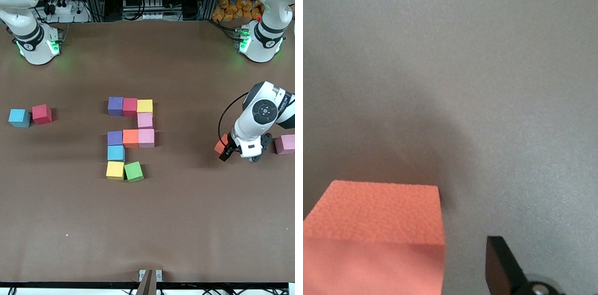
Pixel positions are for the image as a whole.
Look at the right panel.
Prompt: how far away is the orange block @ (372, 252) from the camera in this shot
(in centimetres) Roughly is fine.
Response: 13 centimetres

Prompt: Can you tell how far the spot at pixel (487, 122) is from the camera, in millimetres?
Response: 177 millimetres

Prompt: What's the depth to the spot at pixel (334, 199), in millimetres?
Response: 155 millimetres

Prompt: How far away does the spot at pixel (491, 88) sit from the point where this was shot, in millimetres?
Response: 172 millimetres

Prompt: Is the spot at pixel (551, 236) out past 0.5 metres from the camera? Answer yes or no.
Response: no

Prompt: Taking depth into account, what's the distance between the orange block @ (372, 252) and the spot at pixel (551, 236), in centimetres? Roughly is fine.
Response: 11 centimetres

